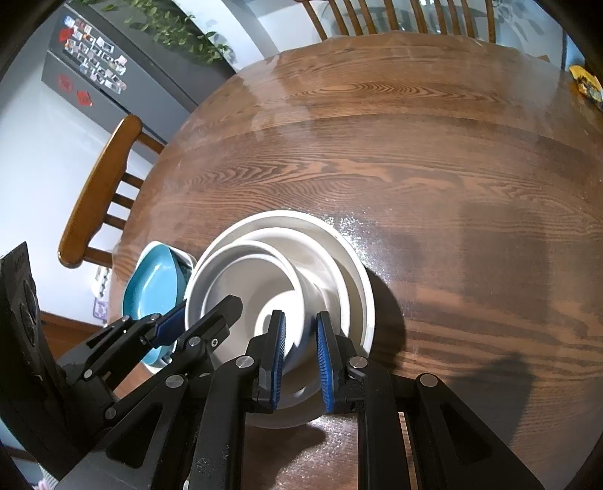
Q1. Which object, the spot at pixel (394, 137) or the spot at pixel (268, 60), has more distance to the camera?
a) the spot at pixel (394, 137) b) the spot at pixel (268, 60)
A1. b

Q2. Camera distance of the spot at pixel (205, 174)?
a) 20.8 centimetres b) 30.8 centimetres c) 45.7 centimetres d) 67.8 centimetres
A2. b

Q3. Which is farther from the spot the photo was taken from, the spot at pixel (279, 446) or the spot at pixel (339, 247)?
a) the spot at pixel (279, 446) b) the spot at pixel (339, 247)
A3. a

Q4. I want to know how far the spot at pixel (279, 446) is from the spot at pixel (453, 365).
a) 22.0 centimetres b) 15.1 centimetres
A4. b

